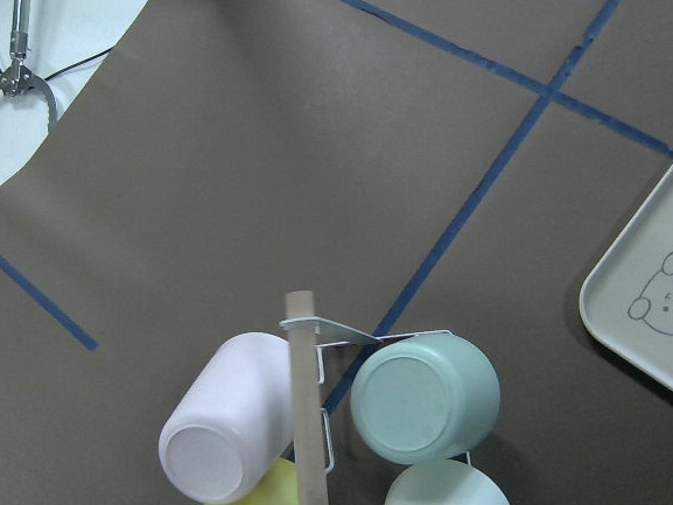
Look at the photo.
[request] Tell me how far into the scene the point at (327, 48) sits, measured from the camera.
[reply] 446mm.
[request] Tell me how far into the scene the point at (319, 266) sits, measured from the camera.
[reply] 426mm.
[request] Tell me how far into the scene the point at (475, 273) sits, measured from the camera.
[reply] 374mm.
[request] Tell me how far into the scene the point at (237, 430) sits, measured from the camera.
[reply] 281mm.
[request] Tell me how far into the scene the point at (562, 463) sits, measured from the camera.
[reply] 337mm.
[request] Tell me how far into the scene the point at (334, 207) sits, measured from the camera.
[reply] 426mm.
